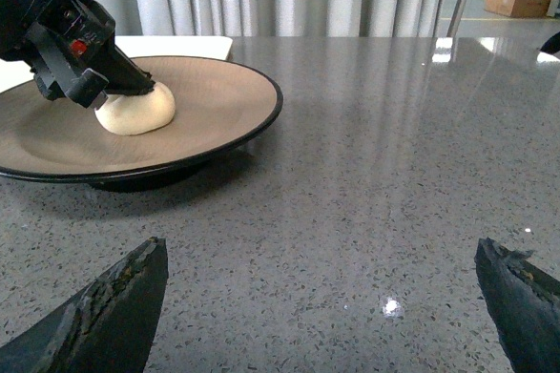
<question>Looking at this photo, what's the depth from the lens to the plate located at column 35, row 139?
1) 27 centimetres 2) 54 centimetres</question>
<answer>1) 27 centimetres</answer>
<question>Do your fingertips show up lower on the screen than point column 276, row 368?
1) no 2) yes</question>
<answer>1) no</answer>
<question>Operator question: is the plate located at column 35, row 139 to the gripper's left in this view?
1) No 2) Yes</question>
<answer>2) Yes</answer>
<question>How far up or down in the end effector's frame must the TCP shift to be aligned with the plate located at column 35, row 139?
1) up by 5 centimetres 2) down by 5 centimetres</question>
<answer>2) down by 5 centimetres</answer>
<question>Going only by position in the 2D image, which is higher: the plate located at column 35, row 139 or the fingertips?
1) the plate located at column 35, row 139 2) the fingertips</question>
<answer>1) the plate located at column 35, row 139</answer>
